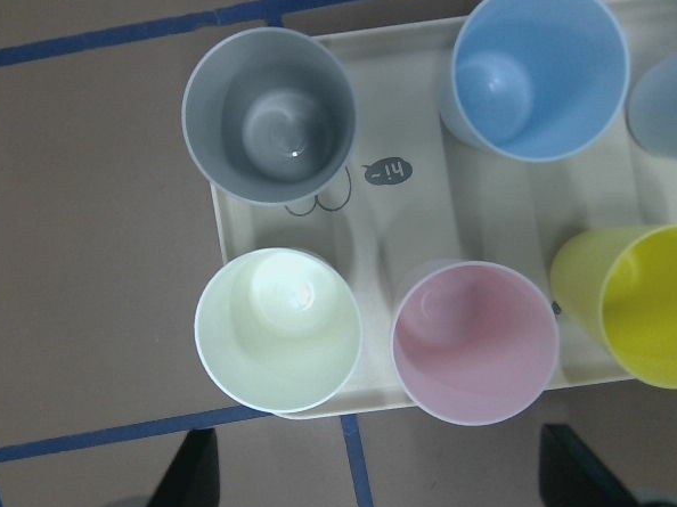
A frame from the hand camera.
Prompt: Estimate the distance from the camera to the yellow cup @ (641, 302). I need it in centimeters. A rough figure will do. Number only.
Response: 29

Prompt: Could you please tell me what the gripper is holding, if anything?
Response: Nothing visible

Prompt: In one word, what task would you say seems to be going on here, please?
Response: Sorting

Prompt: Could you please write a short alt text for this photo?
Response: Colourful plastic cups sit on and around a pale tray on a brown surface marked with blue tape.

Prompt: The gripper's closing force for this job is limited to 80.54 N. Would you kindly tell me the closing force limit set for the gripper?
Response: The gripper's closing force is limited to 80.54 N.

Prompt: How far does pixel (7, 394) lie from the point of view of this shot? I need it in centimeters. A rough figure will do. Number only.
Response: 33

